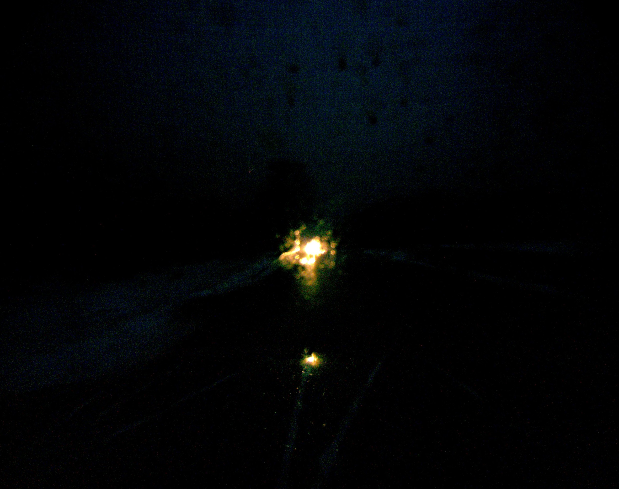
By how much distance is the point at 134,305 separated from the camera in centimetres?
787

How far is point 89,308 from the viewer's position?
7823 mm

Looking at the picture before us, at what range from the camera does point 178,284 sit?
38.9ft

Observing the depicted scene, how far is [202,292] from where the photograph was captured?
28.0 feet

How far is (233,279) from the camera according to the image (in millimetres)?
12024

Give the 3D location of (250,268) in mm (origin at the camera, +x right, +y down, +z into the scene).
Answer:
(-4654, 1661, 16671)

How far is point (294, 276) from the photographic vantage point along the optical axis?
11.1 meters

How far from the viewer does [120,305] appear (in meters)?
7.91

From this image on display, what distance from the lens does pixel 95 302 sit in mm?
8777

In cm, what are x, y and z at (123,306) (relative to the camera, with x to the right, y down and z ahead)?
(-674, 214, 781)

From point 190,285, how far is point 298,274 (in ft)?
18.4

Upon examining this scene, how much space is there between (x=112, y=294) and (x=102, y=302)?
180 centimetres

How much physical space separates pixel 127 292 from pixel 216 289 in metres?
5.35

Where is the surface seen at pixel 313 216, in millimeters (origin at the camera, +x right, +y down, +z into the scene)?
(547, -5204, 37666)

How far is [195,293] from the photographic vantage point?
28.2 ft

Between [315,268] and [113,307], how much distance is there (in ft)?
32.2
